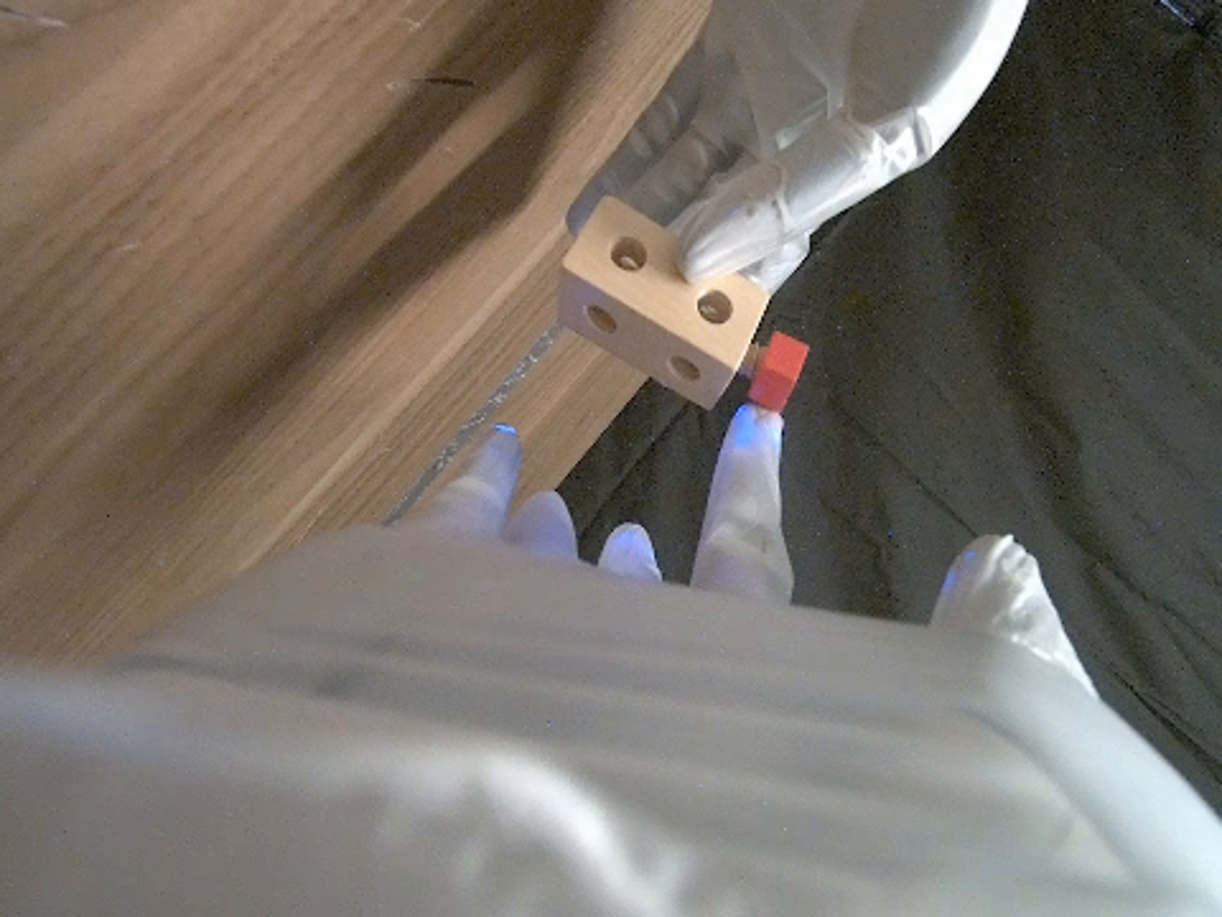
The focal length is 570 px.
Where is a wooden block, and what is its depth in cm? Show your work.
Position in the image: (663, 301)
Edge pixels: (569, 249), (744, 357)
Size in pixels = √((744 - 569)² + (357 - 249)²) = 206 px
True size ≈ 6.2 cm
Depth = focal length · true size / size in pixels = 570 · 6.2 / 206 = 17.2 cm
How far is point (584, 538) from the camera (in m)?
0.632
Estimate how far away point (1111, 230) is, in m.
0.731
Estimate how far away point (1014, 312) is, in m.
0.709
